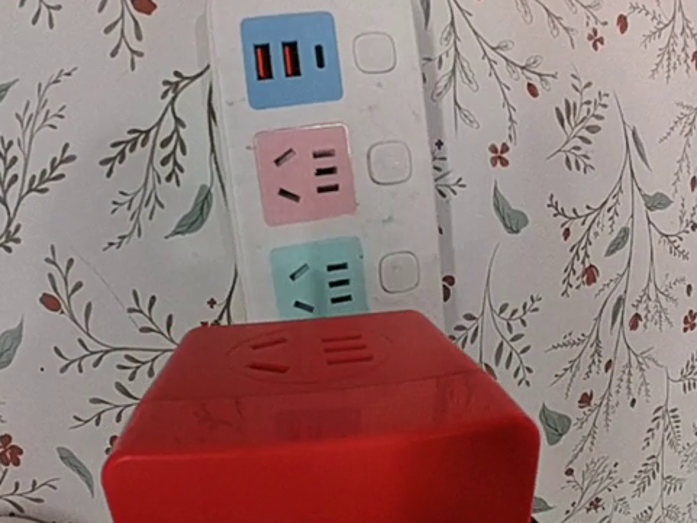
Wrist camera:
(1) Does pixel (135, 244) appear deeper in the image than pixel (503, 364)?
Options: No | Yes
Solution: No
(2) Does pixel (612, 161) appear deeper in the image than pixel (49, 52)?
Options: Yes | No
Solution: Yes
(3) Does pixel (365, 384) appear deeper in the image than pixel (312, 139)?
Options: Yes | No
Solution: No
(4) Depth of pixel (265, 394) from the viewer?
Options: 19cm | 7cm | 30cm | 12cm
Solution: 7cm
